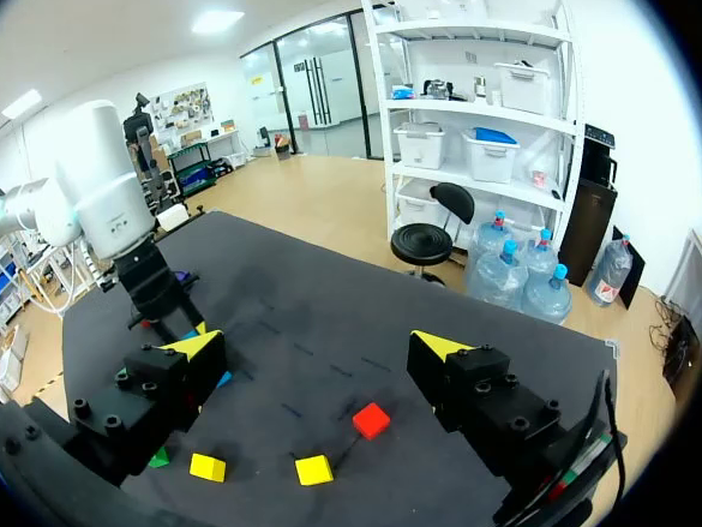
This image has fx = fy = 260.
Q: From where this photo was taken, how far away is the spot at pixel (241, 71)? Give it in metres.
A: 3.290
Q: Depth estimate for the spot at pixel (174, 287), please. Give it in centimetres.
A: 26.1
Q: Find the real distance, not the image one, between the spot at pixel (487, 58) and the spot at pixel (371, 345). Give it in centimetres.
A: 173.7
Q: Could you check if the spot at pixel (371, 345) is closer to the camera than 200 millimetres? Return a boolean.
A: False
